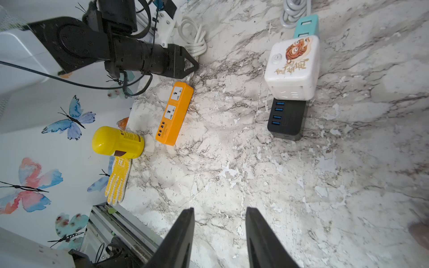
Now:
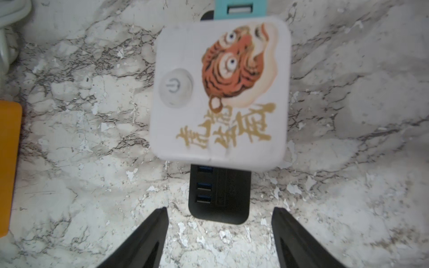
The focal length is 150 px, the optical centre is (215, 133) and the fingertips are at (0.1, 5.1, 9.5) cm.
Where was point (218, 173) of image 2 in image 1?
[286, 110]
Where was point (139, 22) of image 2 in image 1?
[253, 49]
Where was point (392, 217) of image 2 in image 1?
[417, 155]
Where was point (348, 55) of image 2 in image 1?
[386, 52]
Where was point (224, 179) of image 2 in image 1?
[289, 112]
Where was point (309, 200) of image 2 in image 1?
[346, 139]
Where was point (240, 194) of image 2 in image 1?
[297, 119]
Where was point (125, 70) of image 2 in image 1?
[242, 71]
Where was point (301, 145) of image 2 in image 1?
[343, 106]
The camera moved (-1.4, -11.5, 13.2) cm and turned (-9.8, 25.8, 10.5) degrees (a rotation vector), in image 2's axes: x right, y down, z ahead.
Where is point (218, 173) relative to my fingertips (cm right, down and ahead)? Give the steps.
Match in image 1: (286, 110)
Lens distortion: small
With the camera's turn undone = (286, 110) rotated by (9.8, -25.8, -10.5) degrees = (208, 80)
Parallax in y = 80 − 173 = -93 px
Pixels from centre = 80 − 133 = -53 px
Depth = (focal length × move down − pixels from centre × move ahead) / parallax = (150 × (-11.5) − (-53) × 13.2) / (-93) = (-1725 − (-699.6)) / (-93) = -1025.4 / (-93) = 11.0 cm
Right of the camera ≈ 0.2 cm
Down from the camera ≈ 2.7 cm
Offset = (right, down, depth) − fingertips = (0.2, 2.7, 11.0) − (0.1, 5.1, 9.5) = (0.1, -2.4, 1.5) cm
Between the fingers? no
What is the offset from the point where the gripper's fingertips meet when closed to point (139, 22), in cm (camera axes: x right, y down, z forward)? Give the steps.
Match in image 1: (253, 49)
Lens distortion: small, but non-square pixels can throw off triangulation
Depth ≈ 16.9 cm
Right of the camera ≈ -8.5 cm
Down from the camera ≈ -11.7 cm
Offset = (right, down, depth) − fingertips = (-8.5, -11.7, 16.9) − (0.1, 5.1, 9.5) = (-8.6, -16.8, 7.4) cm
Between the fingers? no
